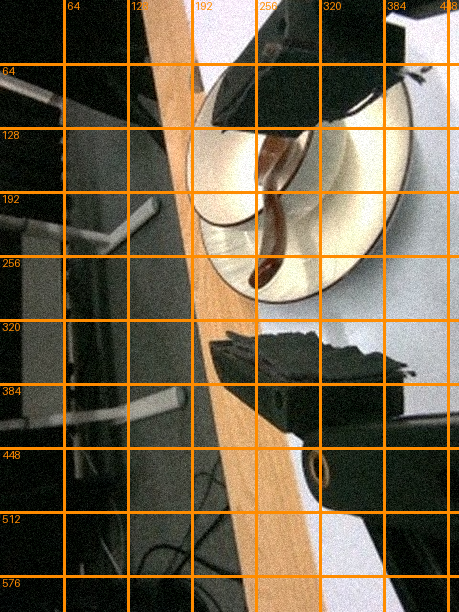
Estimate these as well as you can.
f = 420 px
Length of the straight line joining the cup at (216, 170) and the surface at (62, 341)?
The distance is about 1.51m.
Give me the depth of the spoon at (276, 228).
Its depth is about 0.18m.
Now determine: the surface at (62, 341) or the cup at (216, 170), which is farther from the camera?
The surface at (62, 341), by depth.
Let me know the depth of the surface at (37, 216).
Around 2.16m.
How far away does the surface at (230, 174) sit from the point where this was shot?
That's 0.29m.
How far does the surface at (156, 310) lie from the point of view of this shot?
Roughly 1.60m from the viewpoint.
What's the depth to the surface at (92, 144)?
It's about 2.17m away.
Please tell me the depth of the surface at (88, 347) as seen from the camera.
It's roughly 2.02m from the lens.
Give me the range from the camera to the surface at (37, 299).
1.60m from the camera.
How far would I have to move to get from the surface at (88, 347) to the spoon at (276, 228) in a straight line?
It comes to 1.97m.
